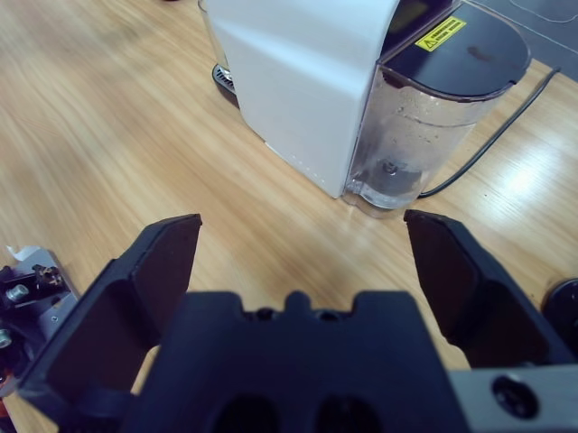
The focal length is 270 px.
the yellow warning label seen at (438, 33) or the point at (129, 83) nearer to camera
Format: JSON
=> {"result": "yellow warning label seen at (438, 33)"}
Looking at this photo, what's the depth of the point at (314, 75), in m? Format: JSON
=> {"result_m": 0.201}
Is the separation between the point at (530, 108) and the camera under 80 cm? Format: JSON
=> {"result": true}
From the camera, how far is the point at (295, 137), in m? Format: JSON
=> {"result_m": 0.283}
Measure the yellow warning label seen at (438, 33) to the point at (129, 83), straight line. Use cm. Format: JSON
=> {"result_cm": 43.0}
